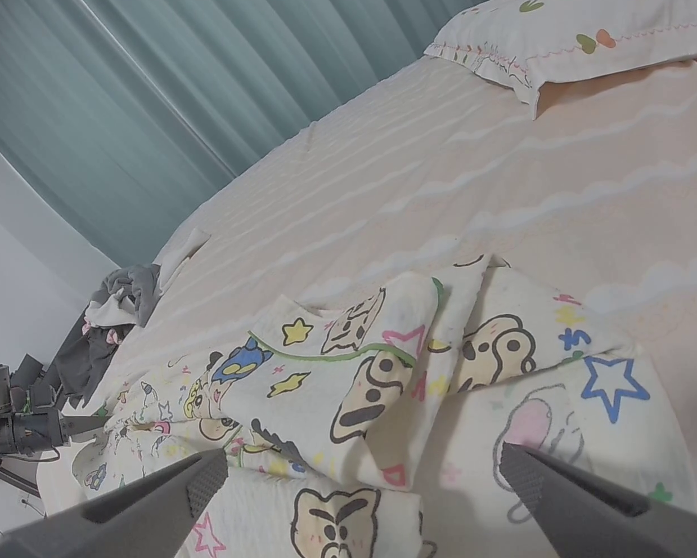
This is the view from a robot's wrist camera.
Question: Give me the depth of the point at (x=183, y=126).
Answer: 141.7 centimetres

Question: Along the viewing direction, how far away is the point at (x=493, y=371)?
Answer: 10.1 centimetres

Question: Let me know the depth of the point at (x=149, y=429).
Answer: 22.3 centimetres

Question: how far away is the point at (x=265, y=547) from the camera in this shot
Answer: 8.9 centimetres

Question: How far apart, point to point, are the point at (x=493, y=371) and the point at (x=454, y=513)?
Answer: 5.7 centimetres

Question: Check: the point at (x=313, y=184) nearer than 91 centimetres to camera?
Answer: yes

